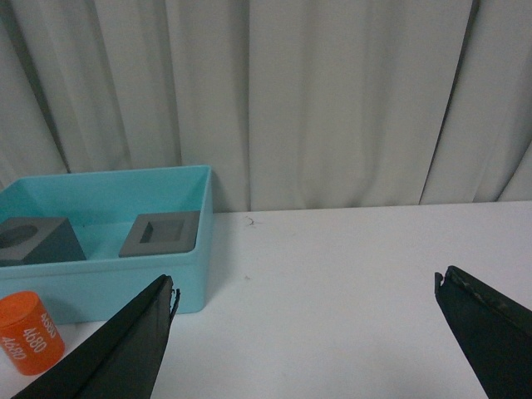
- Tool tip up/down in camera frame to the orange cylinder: Down
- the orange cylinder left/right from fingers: Left: 24.6 cm
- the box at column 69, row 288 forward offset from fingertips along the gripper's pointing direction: 19.6 cm
